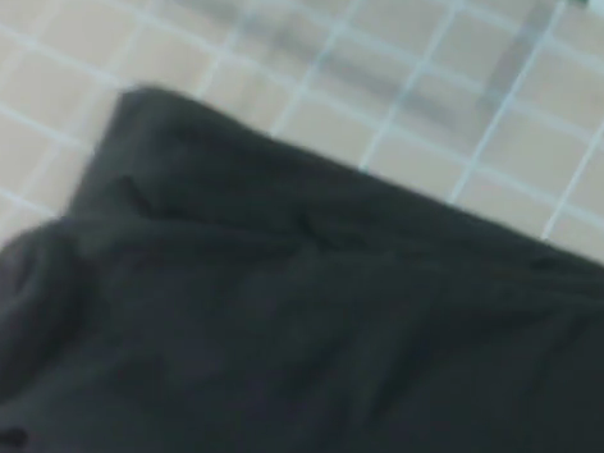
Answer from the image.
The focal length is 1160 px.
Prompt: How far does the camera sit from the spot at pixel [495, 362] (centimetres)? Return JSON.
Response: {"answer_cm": 49.0}

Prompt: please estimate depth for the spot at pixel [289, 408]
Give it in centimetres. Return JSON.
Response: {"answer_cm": 49.4}

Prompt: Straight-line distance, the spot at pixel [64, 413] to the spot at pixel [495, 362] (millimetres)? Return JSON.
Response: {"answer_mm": 188}

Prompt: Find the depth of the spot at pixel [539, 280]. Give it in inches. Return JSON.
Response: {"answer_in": 19.8}

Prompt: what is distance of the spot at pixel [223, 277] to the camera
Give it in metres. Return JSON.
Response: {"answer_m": 0.531}

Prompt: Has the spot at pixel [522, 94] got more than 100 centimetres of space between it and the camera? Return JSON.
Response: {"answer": false}

